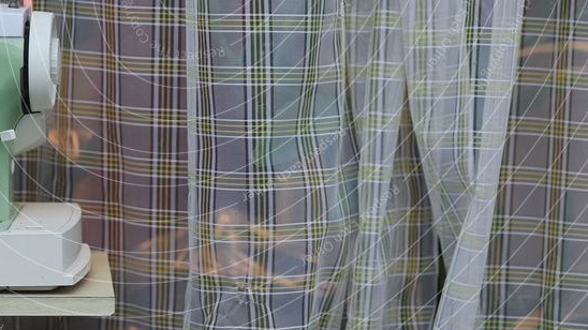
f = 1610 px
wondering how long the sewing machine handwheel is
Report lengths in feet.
about 0.3 ft
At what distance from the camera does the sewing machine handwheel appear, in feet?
about 5.1 ft
